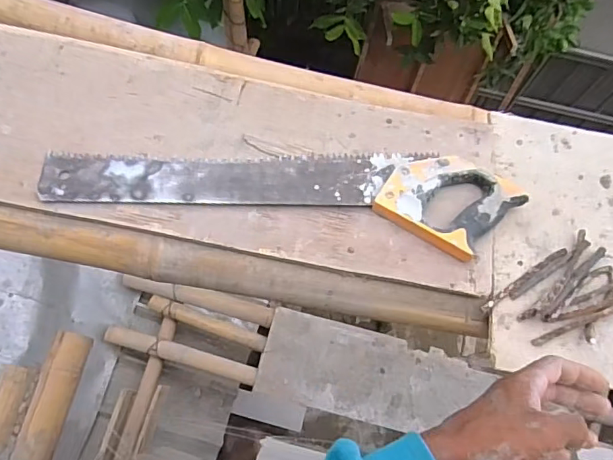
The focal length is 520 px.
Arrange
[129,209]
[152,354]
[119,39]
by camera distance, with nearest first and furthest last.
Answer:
[129,209] < [119,39] < [152,354]

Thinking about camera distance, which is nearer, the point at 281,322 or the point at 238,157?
the point at 238,157

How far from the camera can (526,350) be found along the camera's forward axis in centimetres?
54.5

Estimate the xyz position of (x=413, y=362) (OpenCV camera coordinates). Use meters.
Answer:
(0.475, 0.586, 2.310)

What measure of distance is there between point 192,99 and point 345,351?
1873 mm

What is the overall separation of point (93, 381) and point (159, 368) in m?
0.278

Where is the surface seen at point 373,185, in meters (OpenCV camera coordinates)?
(0.076, -0.050, 0.589)

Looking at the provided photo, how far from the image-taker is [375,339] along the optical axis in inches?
91.67

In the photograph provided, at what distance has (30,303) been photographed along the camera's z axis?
6.896 ft

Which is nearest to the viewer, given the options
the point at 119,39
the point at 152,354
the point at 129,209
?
the point at 129,209

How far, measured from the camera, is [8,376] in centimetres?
145.3

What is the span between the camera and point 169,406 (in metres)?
2.425

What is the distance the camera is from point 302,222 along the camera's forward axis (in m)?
0.572

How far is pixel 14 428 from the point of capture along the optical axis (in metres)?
1.429

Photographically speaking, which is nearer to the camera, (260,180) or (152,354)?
(260,180)

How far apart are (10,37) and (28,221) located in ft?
0.815

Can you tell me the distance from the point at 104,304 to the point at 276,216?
2.084 m

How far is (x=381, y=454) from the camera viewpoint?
0.344 m

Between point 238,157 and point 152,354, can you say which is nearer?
point 238,157

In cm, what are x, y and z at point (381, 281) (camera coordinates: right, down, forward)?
(8.1, 5.6, 56.6)

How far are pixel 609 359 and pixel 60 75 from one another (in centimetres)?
69.4

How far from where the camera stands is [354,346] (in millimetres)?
2347

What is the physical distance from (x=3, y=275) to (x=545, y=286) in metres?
2.079
